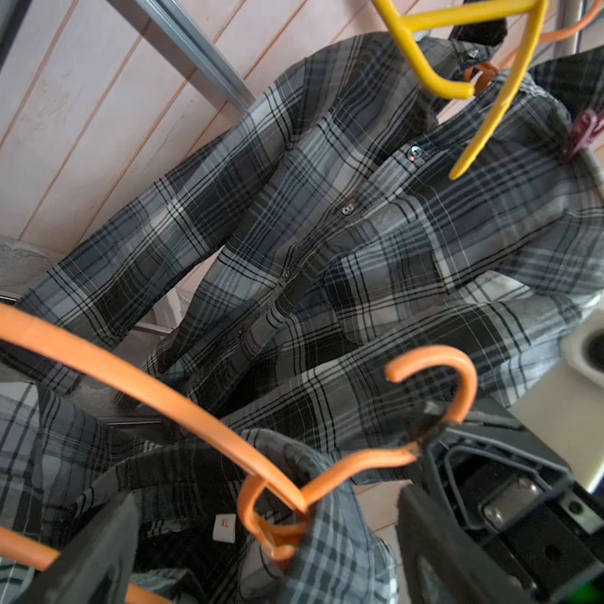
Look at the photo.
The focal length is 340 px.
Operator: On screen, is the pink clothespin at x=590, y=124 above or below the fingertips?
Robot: Above
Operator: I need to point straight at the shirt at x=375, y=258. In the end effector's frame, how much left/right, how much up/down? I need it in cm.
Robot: 11.0 cm right, 2.5 cm down
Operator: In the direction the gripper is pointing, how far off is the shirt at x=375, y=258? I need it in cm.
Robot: 26.7 cm
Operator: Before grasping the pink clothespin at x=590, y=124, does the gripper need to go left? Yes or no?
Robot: No
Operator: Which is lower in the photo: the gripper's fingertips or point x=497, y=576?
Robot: Point x=497, y=576
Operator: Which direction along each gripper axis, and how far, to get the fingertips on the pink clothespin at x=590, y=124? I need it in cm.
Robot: 23.5 cm right, 9.0 cm up, 21.4 cm forward
